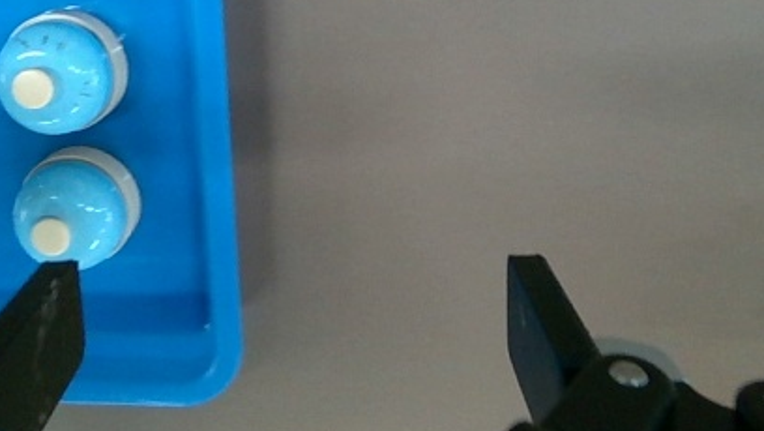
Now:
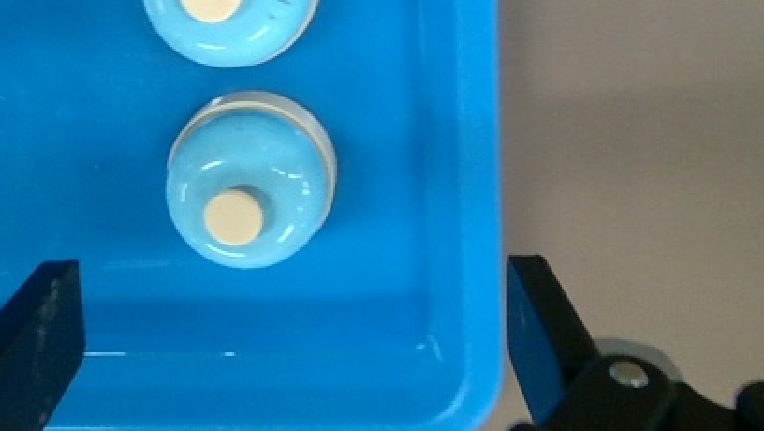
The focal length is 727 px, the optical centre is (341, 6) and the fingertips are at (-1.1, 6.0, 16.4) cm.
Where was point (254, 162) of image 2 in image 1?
[65, 199]
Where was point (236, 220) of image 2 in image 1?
[53, 238]
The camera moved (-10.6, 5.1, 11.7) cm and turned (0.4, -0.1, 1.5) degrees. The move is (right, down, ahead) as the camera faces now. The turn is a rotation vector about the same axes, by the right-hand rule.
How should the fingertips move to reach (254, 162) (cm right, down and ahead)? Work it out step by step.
Same point in image 1: (65, 199)
Lens distortion: small
Corrected for the turn = (65, 199) rotated by (-0.4, 0.1, -1.5) degrees = (71, 211)
Parallax in x = 71 - 254 = -183 px
Pixels from centre = 71 - 341 = -270 px
Depth = (focal length × move right - pixels from centre × move ahead) / parallax = (727 × (-10.6) - (-270) × 11.7) / (-183) = (-7706.2 - (-3159)) / (-183) = -4547.2 / (-183) = 24.8 cm
Right of the camera = (x - centre x) × depth / focal length = (254 - 341) × 24.8 / 727 = -3.0 cm
Down from the camera = (y - centre y) × depth / focal length = (162 - 6) × 24.8 / 727 = 5.3 cm
From the fingertips = (right, down, depth) - fingertips = (-3.0, 5.3, 24.8) - (-1.1, 6.0, 16.4) = (-1.9, -0.7, 8.4) cm
Between the fingers? no
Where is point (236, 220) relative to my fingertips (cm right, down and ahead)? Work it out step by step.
Same point in image 1: (53, 238)
Lens distortion: small
Corrected for the turn = (53, 238) rotated by (-0.4, 0.1, -1.5) degrees = (60, 251)
Parallax in x = 60 - 236 = -176 px
Pixels from centre = 60 - 341 = -281 px
Depth = (focal length × move right - pixels from centre × move ahead) / parallax = (727 × (-10.6) - (-281) × 11.7) / (-176) = (-7706.2 - (-3287.7)) / (-176) = -4418.5 / (-176) = 25.1 cm
Right of the camera = (x - centre x) × depth / focal length = (236 - 341) × 25.1 / 727 = -3.6 cm
Down from the camera = (y - centre y) × depth / focal length = (220 - 6) × 25.1 / 727 = 7.4 cm
From the fingertips = (right, down, depth) - fingertips = (-3.6, 7.4, 25.1) - (-1.1, 6.0, 16.4) = (-2.5, 1.4, 8.7) cm
Between the fingers? no
